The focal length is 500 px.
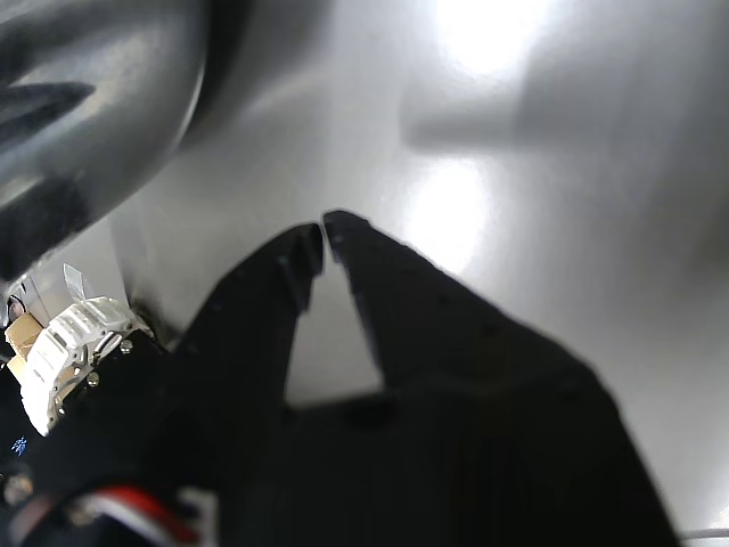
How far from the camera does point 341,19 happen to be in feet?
0.397

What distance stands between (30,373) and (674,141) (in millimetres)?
328

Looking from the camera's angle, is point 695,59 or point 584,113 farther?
point 584,113

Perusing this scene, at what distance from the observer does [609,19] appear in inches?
3.36

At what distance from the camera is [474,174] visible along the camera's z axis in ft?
0.427

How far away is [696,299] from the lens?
4.31 inches

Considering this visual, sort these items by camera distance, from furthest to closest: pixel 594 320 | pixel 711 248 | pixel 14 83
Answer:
pixel 594 320 > pixel 711 248 > pixel 14 83

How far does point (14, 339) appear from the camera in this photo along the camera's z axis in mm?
575

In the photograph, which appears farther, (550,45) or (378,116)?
(378,116)

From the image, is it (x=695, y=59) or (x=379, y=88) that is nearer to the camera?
(x=695, y=59)

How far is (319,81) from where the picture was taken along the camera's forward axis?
137mm

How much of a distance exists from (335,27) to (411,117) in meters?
0.034

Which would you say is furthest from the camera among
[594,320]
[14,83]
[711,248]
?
[594,320]

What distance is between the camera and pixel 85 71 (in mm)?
94

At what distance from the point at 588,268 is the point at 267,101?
0.370 feet

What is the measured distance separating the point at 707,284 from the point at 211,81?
17.4cm

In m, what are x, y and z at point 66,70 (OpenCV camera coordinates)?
(-0.066, -0.048, 0.088)

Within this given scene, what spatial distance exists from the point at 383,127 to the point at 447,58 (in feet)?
0.099

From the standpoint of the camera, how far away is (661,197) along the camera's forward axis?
10.2 cm

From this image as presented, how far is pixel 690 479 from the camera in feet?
0.464

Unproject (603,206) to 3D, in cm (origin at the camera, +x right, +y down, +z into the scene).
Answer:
(6.5, -1.8, 11.4)

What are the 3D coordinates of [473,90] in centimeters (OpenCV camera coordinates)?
(3.1, -4.8, 11.6)

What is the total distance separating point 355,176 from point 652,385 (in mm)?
120
